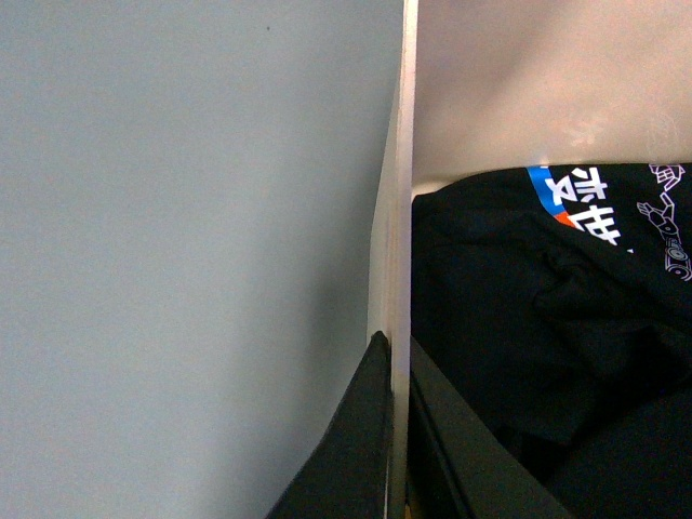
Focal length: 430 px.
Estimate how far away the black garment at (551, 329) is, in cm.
28.4
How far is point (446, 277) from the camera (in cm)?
30.1
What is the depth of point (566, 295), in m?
0.29
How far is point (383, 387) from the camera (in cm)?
7.7
